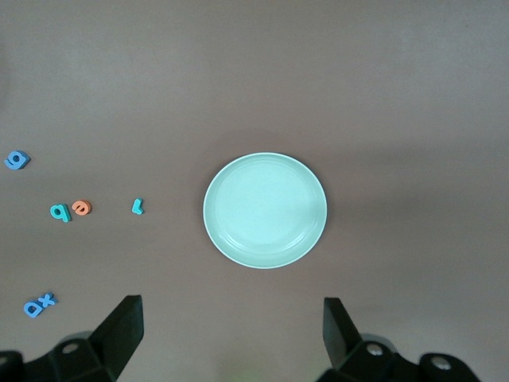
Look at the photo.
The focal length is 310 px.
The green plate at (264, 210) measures 20 centimetres across.
